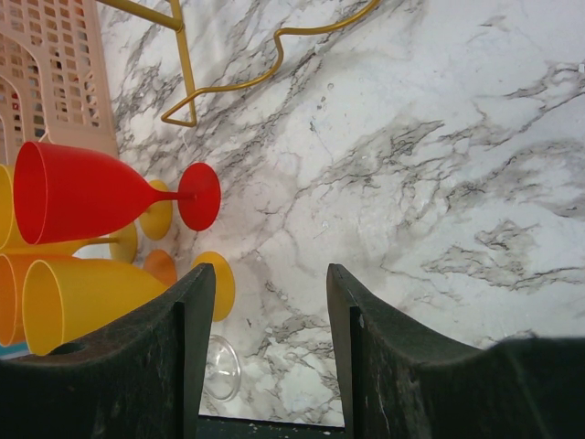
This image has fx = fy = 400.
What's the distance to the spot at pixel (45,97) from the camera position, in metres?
approximately 0.496 m
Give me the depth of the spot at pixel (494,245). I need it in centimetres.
approximately 25.1 cm
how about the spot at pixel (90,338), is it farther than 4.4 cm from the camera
yes
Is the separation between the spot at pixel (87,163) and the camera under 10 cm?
no
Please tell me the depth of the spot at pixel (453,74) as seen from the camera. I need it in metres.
approximately 0.267 m
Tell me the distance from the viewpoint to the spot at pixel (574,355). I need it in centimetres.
approximately 3.3 cm
